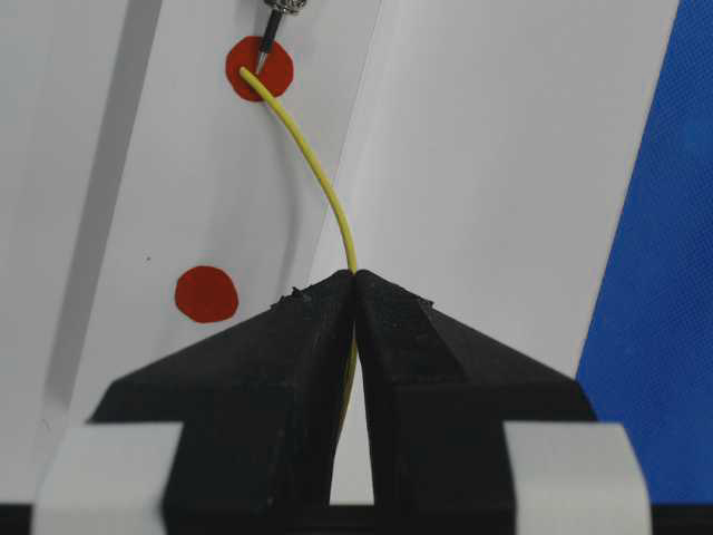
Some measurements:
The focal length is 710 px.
(1) From where this photo was taken, how far away is point (37,100)?
Solution: 201 mm
(2) Kindly provide the distance between point (675,48) and point (506,225).
Solution: 76 mm
(3) Could you estimate how far point (101,216) is from the camera?
Solution: 206 mm
(4) What's the distance to point (506,225) from the camera position?
Solution: 216 mm
(5) How far off is point (578,117) from point (101,216)?
Solution: 145 mm
(6) Looking at this photo, what's the depth of point (578,117)?
Solution: 213 mm
